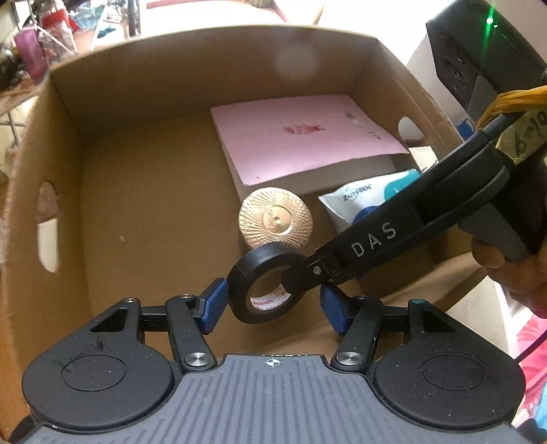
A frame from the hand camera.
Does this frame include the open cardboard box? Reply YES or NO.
YES.
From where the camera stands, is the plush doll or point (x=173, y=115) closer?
There isn't a plush doll in this view.
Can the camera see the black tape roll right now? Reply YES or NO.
YES.
